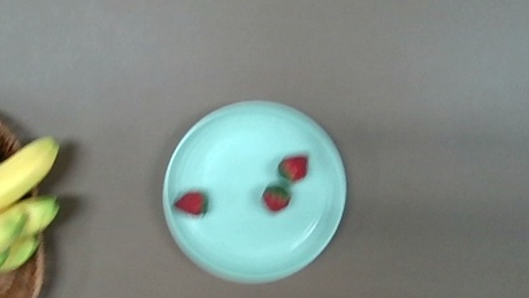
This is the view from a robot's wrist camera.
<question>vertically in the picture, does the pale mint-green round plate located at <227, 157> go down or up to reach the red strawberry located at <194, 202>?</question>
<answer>down</answer>
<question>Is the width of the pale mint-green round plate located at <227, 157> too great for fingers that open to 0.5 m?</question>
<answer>no</answer>
